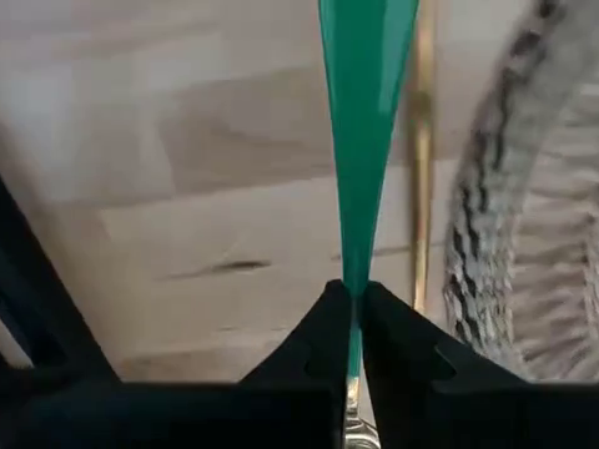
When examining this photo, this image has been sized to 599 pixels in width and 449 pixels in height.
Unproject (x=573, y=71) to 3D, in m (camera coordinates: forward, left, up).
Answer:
(0.142, -0.099, 0.055)

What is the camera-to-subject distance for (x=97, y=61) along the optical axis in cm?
14.9

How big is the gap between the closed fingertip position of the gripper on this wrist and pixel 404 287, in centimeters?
9.4

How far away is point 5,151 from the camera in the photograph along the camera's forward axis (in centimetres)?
16.6

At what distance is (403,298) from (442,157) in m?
0.073

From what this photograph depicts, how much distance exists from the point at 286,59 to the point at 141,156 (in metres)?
0.070

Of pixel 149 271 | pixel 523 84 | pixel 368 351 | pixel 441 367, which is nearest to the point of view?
pixel 441 367

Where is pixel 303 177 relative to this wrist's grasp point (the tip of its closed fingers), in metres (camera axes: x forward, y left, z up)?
(0.061, 0.012, 0.039)

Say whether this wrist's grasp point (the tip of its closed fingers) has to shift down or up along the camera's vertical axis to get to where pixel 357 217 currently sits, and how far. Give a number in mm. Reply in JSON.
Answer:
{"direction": "up", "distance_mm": 21}

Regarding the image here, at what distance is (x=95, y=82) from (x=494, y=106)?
0.493ft

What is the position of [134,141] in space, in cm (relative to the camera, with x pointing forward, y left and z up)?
(16.3, 6.6, 3.3)

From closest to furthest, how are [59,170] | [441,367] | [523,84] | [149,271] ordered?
[441,367], [523,84], [59,170], [149,271]

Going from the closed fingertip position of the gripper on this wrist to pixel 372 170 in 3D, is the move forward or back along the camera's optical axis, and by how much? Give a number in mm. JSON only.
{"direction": "back", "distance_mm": 19}

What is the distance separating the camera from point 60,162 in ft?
0.552

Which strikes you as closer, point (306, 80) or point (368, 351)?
point (368, 351)

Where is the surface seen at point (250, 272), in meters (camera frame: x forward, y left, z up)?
(0.193, 0.023, -0.023)

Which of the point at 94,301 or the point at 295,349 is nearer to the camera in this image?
the point at 295,349

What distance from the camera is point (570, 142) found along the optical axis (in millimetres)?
155

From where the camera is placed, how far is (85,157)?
167 mm

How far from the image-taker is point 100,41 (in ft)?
0.479

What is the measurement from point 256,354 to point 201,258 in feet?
0.216

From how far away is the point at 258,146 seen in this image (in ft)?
0.536

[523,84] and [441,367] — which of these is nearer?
[441,367]

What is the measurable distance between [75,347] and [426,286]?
17.4cm

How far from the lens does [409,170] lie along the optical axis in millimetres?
166

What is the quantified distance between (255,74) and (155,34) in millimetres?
37

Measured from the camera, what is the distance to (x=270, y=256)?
7.43 inches
